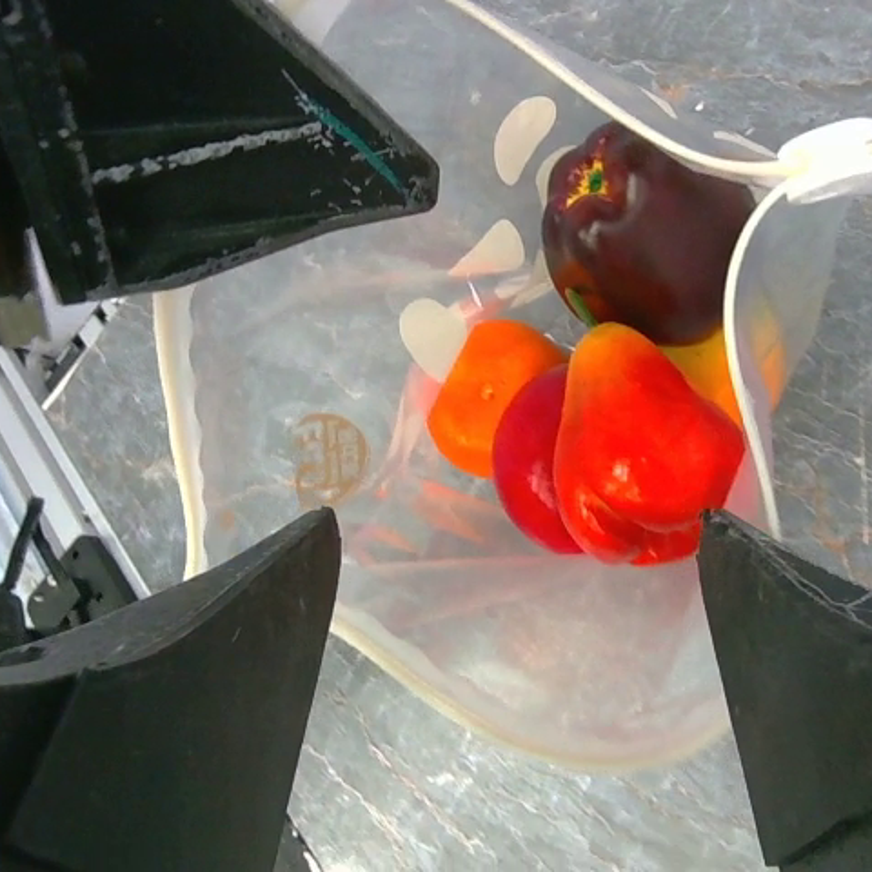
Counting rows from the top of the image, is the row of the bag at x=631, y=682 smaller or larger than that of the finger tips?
larger
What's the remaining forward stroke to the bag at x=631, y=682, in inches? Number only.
1.5
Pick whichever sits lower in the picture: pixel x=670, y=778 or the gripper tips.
pixel x=670, y=778
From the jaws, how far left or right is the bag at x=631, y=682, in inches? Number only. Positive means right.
2.0
